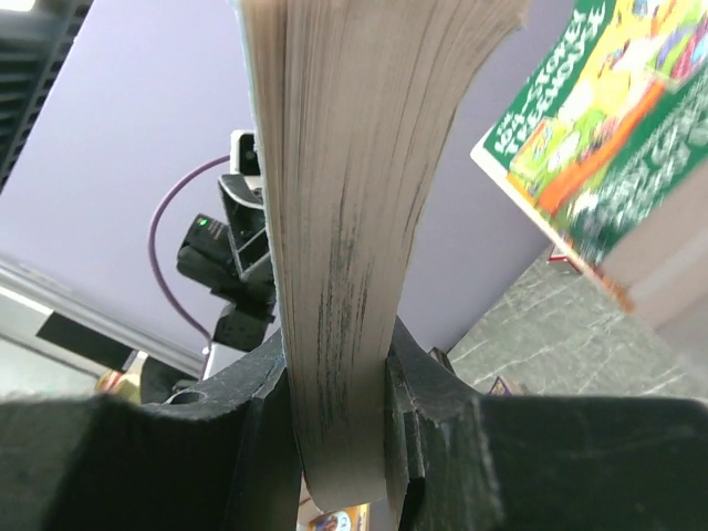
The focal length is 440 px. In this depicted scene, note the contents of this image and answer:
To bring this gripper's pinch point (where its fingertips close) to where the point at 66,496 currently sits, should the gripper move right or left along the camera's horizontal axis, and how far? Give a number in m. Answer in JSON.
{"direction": "left", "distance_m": 0.016}

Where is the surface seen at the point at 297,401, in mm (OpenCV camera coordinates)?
(-15, 31, 98)

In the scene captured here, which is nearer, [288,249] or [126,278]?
[288,249]

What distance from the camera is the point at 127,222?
79.0 centimetres

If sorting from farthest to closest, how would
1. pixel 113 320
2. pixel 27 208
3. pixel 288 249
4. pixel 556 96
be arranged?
pixel 113 320, pixel 27 208, pixel 556 96, pixel 288 249

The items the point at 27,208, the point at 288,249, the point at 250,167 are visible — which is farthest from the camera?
the point at 27,208

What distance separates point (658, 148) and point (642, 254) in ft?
0.16

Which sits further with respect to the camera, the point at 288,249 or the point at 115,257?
the point at 115,257

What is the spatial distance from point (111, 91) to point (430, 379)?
0.81m

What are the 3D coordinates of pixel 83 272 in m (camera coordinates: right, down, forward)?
(-0.533, 0.018, 0.822)

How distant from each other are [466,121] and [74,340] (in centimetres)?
94.1

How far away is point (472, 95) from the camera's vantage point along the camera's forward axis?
29.60 inches

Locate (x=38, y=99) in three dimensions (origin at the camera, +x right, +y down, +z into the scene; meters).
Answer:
(-2.253, -1.141, 2.983)

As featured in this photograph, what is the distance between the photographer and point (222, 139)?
2.443 ft

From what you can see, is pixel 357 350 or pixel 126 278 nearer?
pixel 357 350

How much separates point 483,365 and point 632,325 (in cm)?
28.3

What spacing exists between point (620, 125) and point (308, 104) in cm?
21.9

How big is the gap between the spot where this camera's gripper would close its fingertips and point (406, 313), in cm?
79.2

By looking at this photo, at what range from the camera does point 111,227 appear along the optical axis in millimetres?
792

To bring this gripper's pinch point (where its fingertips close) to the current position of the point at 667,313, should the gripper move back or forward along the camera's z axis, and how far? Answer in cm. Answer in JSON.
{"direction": "forward", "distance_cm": 6.1}

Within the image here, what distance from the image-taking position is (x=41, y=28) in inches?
108.32

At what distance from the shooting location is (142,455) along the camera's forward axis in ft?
0.13

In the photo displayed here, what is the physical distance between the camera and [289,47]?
62 millimetres

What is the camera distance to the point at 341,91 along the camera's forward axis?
67mm

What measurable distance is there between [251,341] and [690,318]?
405 millimetres

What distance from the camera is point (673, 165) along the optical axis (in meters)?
0.18

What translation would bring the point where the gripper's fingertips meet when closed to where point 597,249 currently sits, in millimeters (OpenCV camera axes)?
(115, -25, 53)
